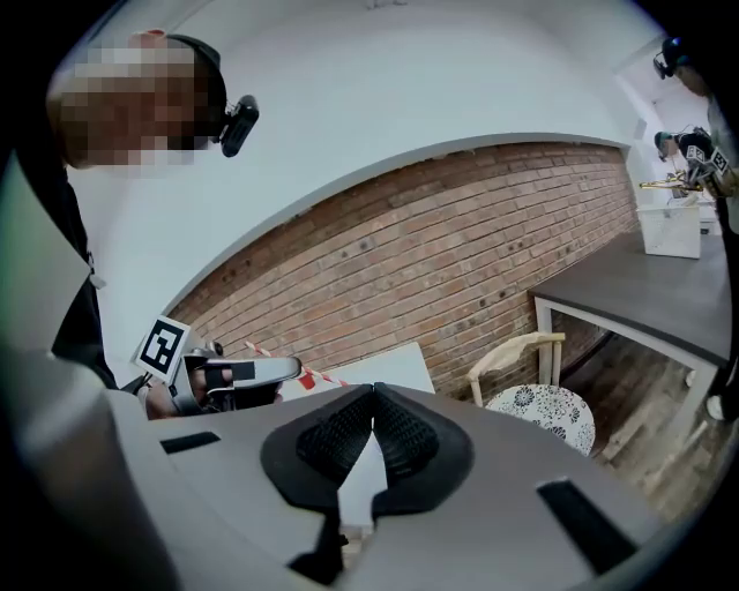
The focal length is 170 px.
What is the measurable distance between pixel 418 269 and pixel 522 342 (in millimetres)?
494

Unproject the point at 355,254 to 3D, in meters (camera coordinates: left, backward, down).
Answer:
(0.076, -0.713, -0.180)

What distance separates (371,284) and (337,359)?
1.312 feet

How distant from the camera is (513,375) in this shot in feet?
2.598

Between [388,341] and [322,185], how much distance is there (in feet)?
2.248

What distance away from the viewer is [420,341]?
0.766 metres

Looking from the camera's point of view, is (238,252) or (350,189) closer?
(350,189)

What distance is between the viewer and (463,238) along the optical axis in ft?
2.209

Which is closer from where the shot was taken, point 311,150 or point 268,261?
point 311,150

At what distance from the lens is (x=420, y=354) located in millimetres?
634

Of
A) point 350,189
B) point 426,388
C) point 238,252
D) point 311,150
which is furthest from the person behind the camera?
point 238,252

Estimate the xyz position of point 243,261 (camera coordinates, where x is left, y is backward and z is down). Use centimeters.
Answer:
(65.4, -74.7, -18.1)

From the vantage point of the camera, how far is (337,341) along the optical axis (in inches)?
31.08

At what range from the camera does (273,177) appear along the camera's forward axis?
53.2cm

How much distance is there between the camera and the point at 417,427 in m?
0.071

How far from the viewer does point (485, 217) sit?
649mm

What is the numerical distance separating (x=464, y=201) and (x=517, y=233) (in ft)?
1.002
